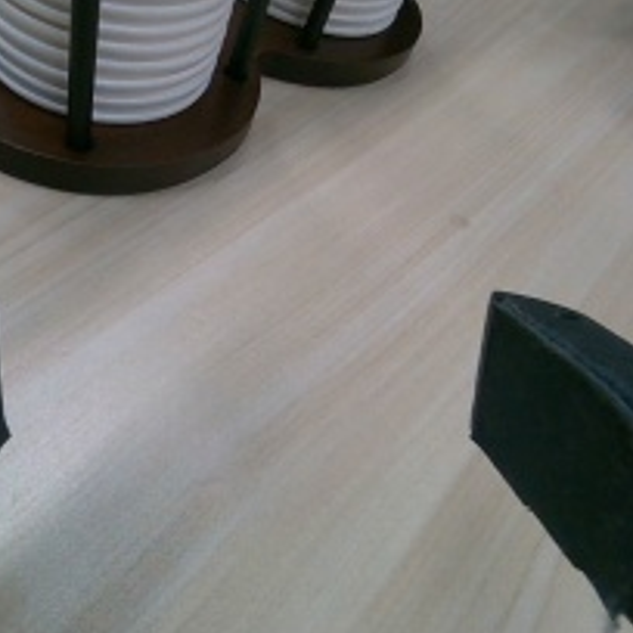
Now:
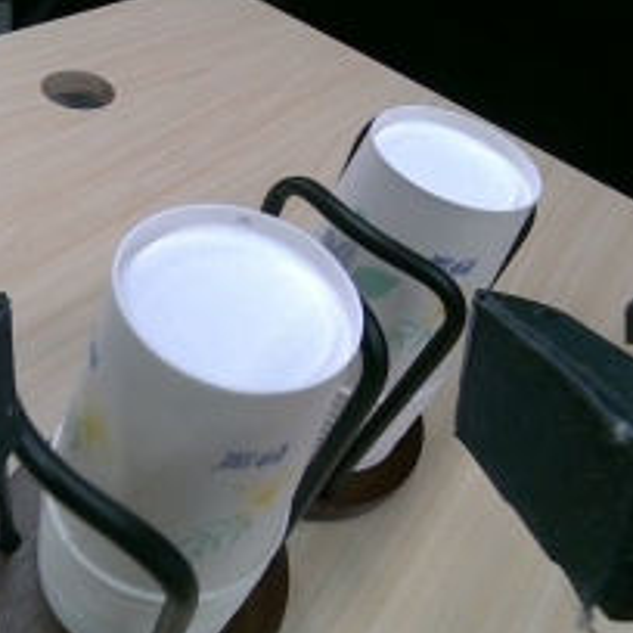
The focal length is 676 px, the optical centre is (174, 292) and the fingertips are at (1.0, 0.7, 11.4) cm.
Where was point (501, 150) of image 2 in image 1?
out of view
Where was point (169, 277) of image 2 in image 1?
out of view
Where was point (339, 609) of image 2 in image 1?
[313, 147]
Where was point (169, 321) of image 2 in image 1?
out of view
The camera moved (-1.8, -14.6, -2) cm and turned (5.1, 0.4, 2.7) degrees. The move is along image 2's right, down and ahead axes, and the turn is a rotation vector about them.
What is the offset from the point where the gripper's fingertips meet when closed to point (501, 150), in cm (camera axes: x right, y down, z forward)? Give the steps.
In image 1: out of view, so can't triangulate
Estimated depth ≈ 21.2 cm
Right of the camera = (x - centre x) * depth / focal length = (501 - 174) * 21.2 / 676 = 10.3 cm
Down from the camera = (y - centre y) * depth / focal length = (150 - 292) * 21.2 / 676 = -4.5 cm
Offset = (right, down, depth) - fingertips = (10.3, -4.5, 21.2) - (1.0, 0.7, 11.4) = (9.3, -5.2, 9.8) cm
Would the fingertips close on that exact spot? no
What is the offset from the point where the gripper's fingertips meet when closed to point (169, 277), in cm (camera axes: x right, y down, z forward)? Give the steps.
In image 1: out of view, so can't triangulate
Estimated depth ≈ 14.2 cm
Right of the camera = (x - centre x) * depth / focal length = (169 - 174) * 14.2 / 676 = -0.1 cm
Down from the camera = (y - centre y) * depth / focal length = (277 - 292) * 14.2 / 676 = -0.3 cm
Offset = (right, down, depth) - fingertips = (-0.1, -0.3, 14.2) - (1.0, 0.7, 11.4) = (-1.1, -1.0, 2.8) cm
Would the fingertips close on that exact spot? no
